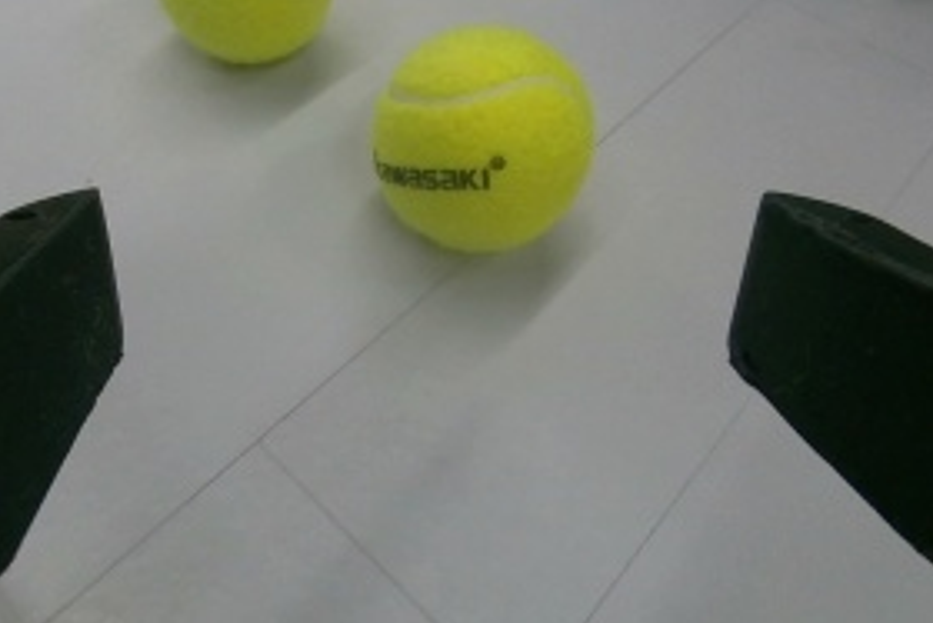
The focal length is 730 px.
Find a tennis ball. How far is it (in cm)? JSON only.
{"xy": [484, 118], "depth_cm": 18.9}
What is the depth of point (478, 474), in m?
0.195
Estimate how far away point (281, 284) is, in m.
0.225
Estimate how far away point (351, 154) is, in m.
0.257
